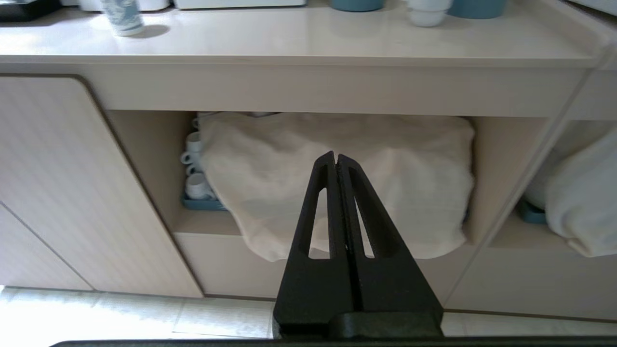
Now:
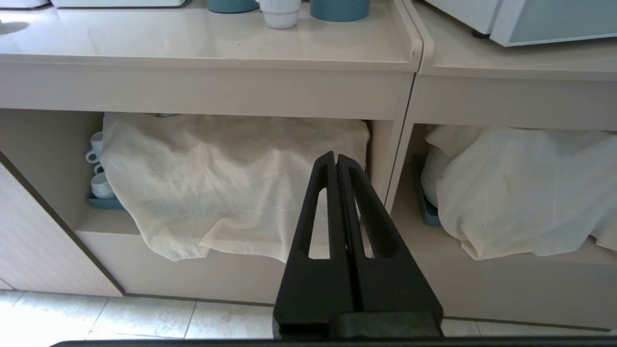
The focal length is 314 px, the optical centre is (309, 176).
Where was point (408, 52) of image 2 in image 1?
[591, 48]
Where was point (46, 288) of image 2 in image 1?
[125, 289]
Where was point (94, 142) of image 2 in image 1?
[190, 143]
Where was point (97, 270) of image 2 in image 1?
[185, 270]
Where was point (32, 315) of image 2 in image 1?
[113, 316]
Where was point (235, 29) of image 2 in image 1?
[381, 27]
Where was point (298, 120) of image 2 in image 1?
[400, 118]
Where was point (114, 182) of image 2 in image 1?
[215, 183]
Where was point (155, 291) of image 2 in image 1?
[235, 292]
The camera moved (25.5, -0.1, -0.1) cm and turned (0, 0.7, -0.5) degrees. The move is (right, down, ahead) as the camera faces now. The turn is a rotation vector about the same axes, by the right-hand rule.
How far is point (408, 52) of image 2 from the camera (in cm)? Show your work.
In image 1: (591, 48)
Lens distortion: small
Without the rotation = (591, 48) rotated by (0, -0.7, 0.5) degrees = (585, 52)
Shift in x = 585 - 408 = 177 px
Pixels from centre = 585 - 309 = 276 px
Depth = (focal length * move right - pixels from centre * move ahead) / shift = (314 * 25.5 - 276 * (-0.1)) / 177 = (8007 - (-27.6)) / 177 = 8034.6 / 177 = 45.4 cm
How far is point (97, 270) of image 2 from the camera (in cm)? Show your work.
In image 1: (185, 270)
Lens distortion: small
Without the rotation = (185, 270) rotated by (0, -0.7, 0.5) degrees = (180, 269)
Shift in x = 180 - 97 = 83 px
Pixels from centre = 180 - 309 = -129 px
Depth = (focal length * move right - pixels from centre * move ahead) / shift = (314 * 25.5 - (-129) * (-0.1)) / 83 = (8007 - 12.9) / 83 = 7994.1 / 83 = 96.3 cm
